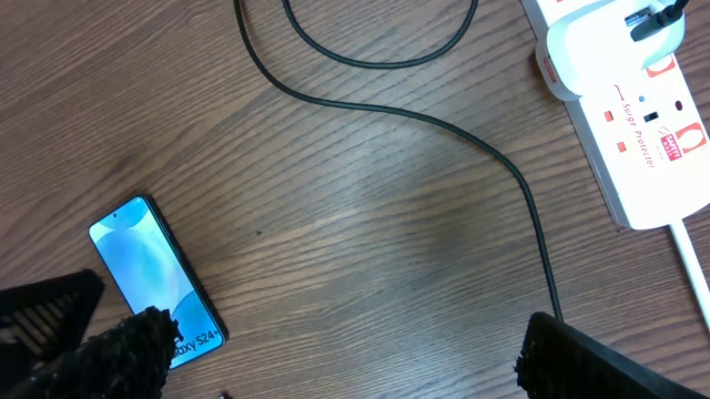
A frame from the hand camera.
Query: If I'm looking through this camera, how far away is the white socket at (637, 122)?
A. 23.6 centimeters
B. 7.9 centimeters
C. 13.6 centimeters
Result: A
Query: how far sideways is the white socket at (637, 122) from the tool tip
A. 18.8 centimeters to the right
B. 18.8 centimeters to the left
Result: A
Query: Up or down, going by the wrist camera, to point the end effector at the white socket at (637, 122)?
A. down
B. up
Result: B
